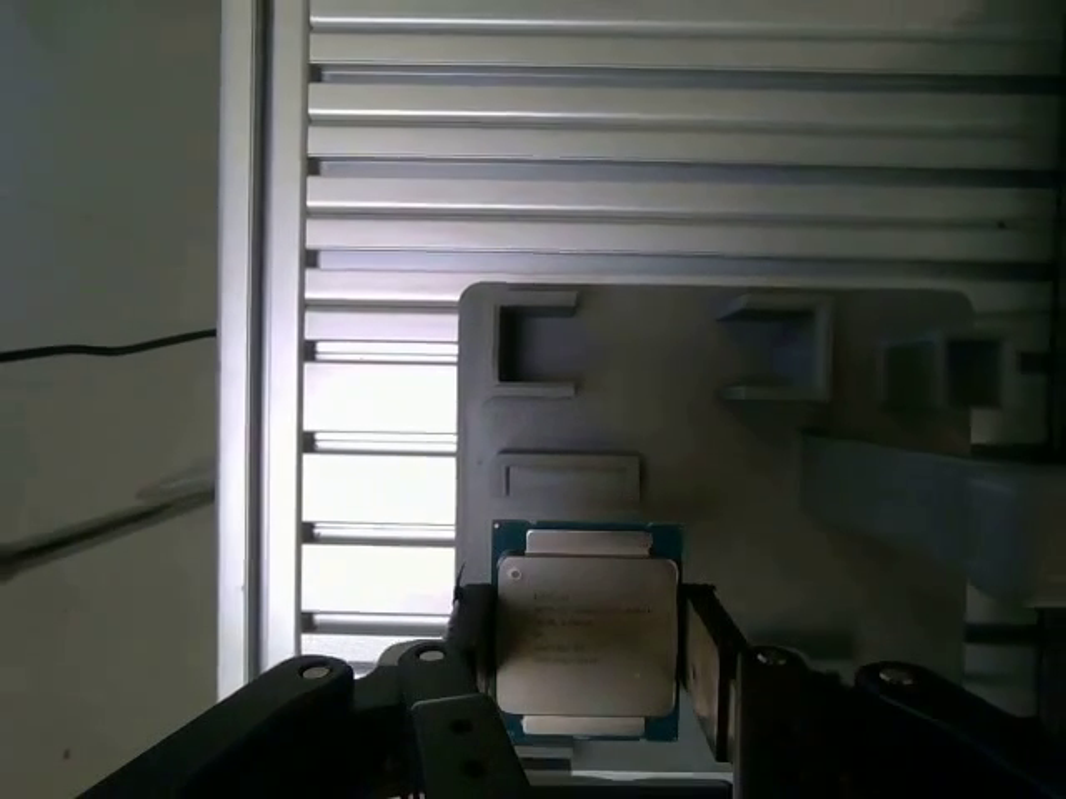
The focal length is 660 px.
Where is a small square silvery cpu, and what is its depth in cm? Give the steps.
Pixel: (587, 591)
Edges: (584, 737), (587, 525)
Size in the image = √((587 - 584)² + (737 - 525)²) = 212 px
True size ≈ 5.0 cm
Distance = focal length × true size / size in the image = 660 × 5.0 / 212 = 15.6 cm
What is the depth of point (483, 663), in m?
0.139
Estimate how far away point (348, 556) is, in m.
0.287
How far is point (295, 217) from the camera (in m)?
0.282
